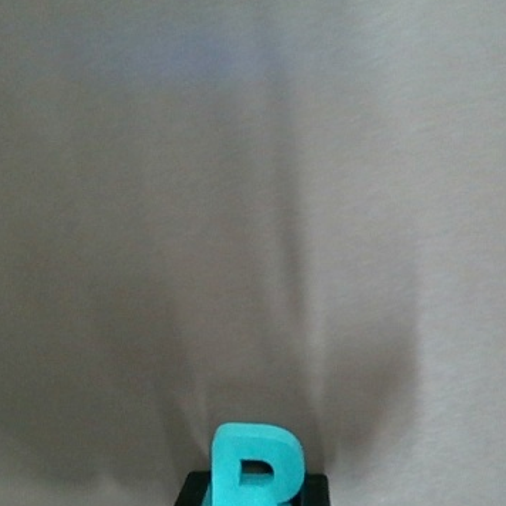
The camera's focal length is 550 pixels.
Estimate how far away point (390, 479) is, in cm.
15.7
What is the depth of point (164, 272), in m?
0.14
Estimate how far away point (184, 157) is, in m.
0.14
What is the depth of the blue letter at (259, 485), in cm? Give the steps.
Actual size ≈ 2.3 cm
Edge pixels: (211, 483), (299, 487)
Size in the image = √((299 - 211)² + (487 - 483)²) = 88 px
Depth = focal length · actual size / size in the image = 550 · 2.3 / 88 = 14.4 cm
